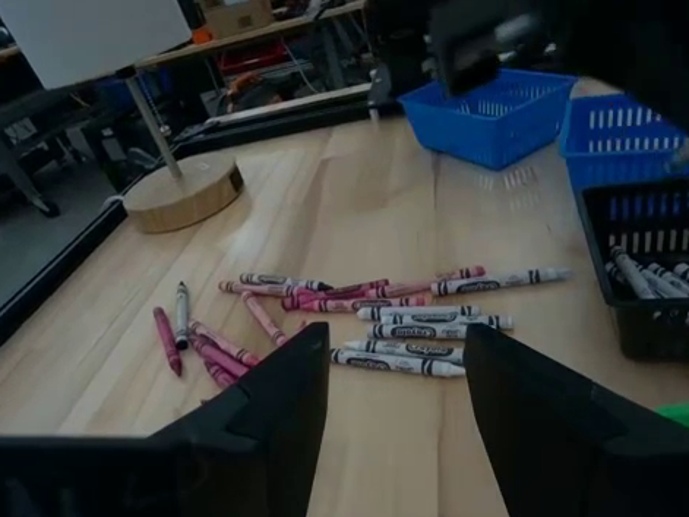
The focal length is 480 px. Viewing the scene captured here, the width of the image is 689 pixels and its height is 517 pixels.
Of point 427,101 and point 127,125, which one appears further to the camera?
point 127,125

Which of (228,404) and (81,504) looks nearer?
(81,504)

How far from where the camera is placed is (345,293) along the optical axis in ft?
1.153

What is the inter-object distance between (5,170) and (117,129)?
2.974 feet

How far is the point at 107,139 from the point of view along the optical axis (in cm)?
283.4

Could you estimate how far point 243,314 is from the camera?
0.372 meters

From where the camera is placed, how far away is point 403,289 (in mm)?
337

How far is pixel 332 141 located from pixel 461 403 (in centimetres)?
45.9

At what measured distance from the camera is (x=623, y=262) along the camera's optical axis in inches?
10.87

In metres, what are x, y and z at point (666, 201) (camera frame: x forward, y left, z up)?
(0.278, -0.194, 0.034)

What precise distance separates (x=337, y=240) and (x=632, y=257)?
0.229 meters

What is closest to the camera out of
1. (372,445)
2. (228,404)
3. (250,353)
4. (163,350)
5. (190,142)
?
(228,404)

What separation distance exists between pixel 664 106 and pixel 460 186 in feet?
0.822

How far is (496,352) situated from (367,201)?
0.391 m

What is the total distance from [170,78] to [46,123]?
94.0cm

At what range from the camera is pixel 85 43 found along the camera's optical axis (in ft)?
1.446

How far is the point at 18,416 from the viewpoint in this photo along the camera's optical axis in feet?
1.111

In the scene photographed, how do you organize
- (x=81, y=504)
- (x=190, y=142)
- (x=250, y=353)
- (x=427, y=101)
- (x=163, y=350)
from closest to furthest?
(x=81, y=504)
(x=250, y=353)
(x=163, y=350)
(x=427, y=101)
(x=190, y=142)

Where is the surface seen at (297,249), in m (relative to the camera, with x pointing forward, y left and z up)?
(0.428, 0.042, 0.008)

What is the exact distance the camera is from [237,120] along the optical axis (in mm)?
777

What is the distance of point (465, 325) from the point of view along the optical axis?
0.290m

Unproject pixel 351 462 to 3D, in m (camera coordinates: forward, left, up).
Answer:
(0.241, -0.004, -0.104)

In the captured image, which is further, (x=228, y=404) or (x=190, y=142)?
(x=190, y=142)
